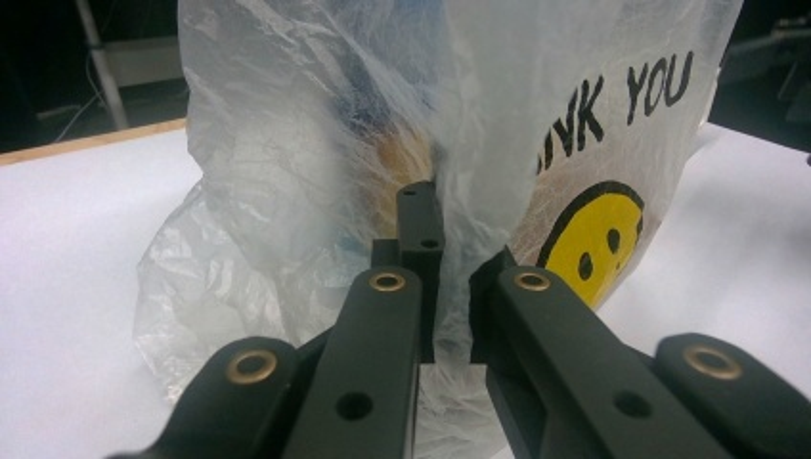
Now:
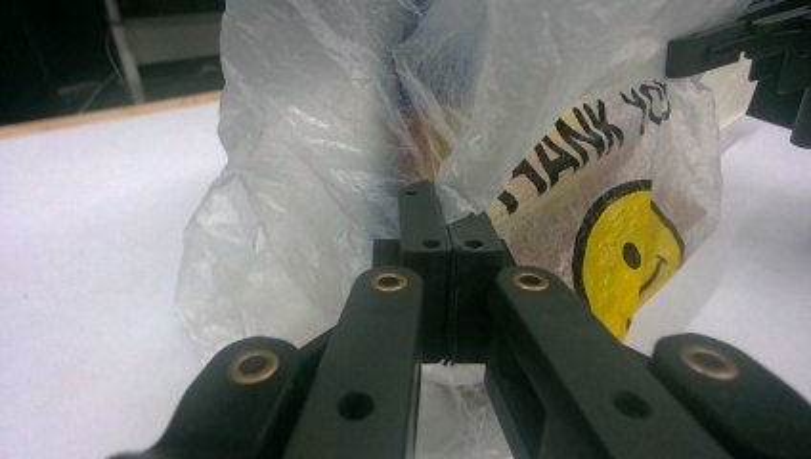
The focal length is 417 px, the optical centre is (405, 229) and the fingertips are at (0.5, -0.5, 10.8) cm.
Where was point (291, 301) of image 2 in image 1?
[257, 327]
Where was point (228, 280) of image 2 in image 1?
[188, 311]
